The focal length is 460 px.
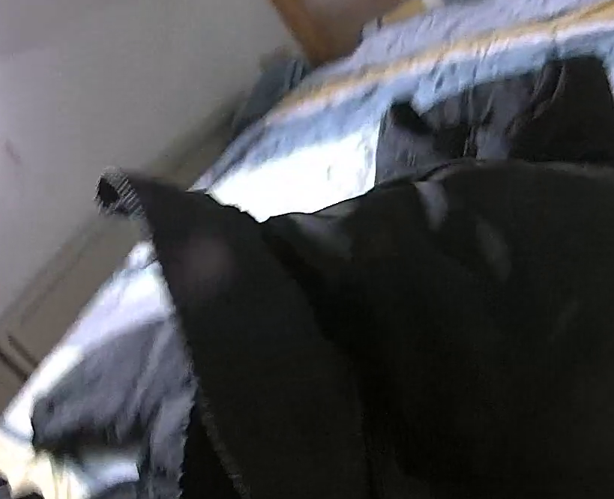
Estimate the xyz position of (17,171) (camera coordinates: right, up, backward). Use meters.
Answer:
(-0.965, 0.298, -1.317)

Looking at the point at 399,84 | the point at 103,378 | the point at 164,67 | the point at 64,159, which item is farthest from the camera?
the point at 164,67

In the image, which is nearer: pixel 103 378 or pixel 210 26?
pixel 103 378

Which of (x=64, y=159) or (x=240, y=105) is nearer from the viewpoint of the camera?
(x=64, y=159)

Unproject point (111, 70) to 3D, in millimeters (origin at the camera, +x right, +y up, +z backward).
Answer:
(-776, 740, -1634)

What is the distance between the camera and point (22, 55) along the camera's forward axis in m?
1.333

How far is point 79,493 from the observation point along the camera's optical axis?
0.424 m

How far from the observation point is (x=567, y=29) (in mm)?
880

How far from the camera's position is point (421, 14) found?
56.75 inches

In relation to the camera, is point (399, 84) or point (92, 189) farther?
point (92, 189)

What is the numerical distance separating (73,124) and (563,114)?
1598mm

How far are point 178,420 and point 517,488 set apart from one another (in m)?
0.304

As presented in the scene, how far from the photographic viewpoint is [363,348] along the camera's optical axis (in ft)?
0.356

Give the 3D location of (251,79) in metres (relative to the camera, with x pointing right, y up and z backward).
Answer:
(-0.274, 0.838, -2.148)

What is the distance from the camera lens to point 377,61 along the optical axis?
1.403 m

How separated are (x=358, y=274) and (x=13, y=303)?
58.93 inches

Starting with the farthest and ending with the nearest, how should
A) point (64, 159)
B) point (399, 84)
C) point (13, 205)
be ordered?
point (64, 159), point (13, 205), point (399, 84)

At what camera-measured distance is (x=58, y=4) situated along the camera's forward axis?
1437 millimetres

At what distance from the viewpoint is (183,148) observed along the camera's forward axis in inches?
74.35

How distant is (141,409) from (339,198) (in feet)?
1.328

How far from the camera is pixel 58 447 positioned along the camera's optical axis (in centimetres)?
50.1

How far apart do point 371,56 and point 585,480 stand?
1525mm

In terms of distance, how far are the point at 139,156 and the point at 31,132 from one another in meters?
0.461
